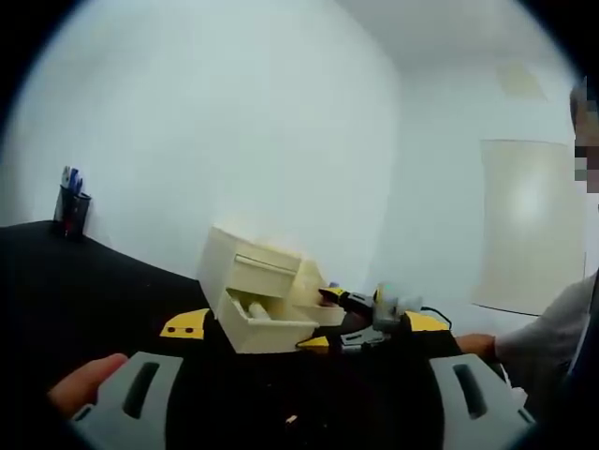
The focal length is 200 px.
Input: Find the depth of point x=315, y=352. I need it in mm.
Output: About 260 mm from the camera.
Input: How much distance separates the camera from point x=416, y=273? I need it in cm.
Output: About 73.4 cm.
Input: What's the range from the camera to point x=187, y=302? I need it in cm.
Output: That's 29.4 cm.
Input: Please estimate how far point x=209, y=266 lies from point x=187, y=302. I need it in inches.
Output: roughly 4.0 in
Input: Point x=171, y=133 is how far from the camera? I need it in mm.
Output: It's roughly 374 mm from the lens.
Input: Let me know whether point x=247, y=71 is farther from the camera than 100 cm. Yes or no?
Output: no
